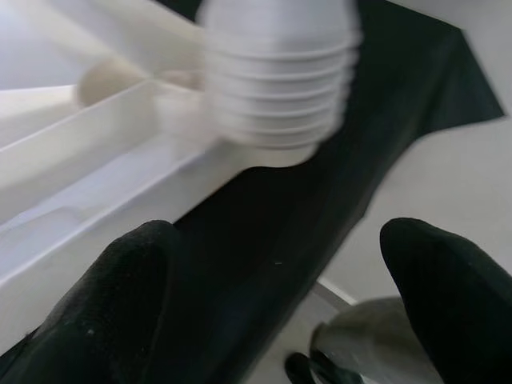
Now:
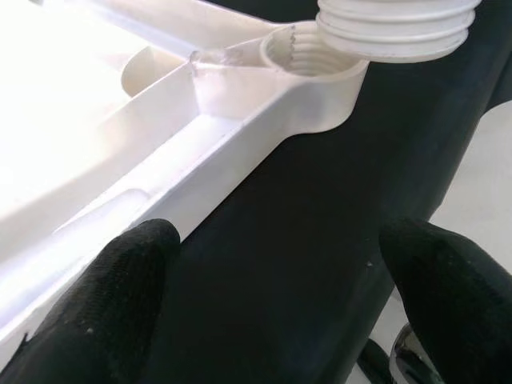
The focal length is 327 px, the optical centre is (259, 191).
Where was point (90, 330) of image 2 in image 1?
on the gripper
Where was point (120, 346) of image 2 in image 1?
on the gripper
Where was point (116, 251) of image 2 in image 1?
on the gripper
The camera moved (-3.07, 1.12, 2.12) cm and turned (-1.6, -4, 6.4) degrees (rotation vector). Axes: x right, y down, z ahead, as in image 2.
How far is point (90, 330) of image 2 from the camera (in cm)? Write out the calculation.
In image 1: it moves with the camera, so can't triangulate
Depth: about 5.7 cm
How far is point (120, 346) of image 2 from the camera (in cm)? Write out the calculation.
In image 1: it moves with the camera, so can't triangulate
Depth: about 6.2 cm
